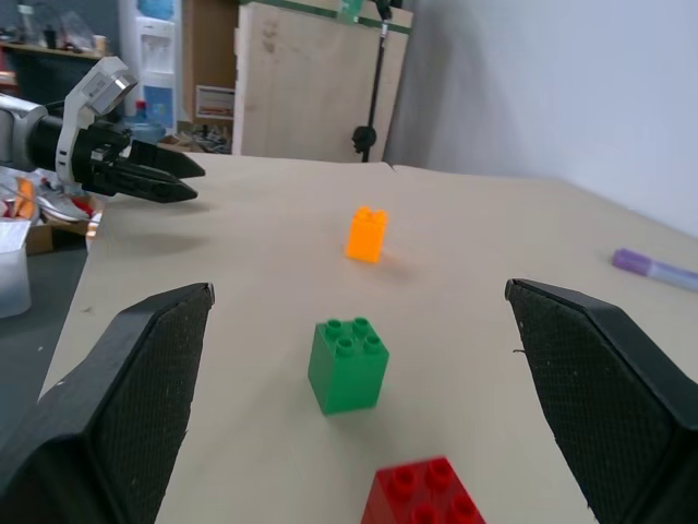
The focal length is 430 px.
The z-distance from the camera to the green cube at (347, 366) is 22.3 centimeters.
The red cube at (425, 491) lies at roughly 15.7 centimeters from the camera.
The camera is separated from the orange-yellow cube at (364, 245) by 40.2 centimeters.
A grasp on the orange-yellow cube at (364, 245) requires a jaw opening of about 3.1 centimeters.
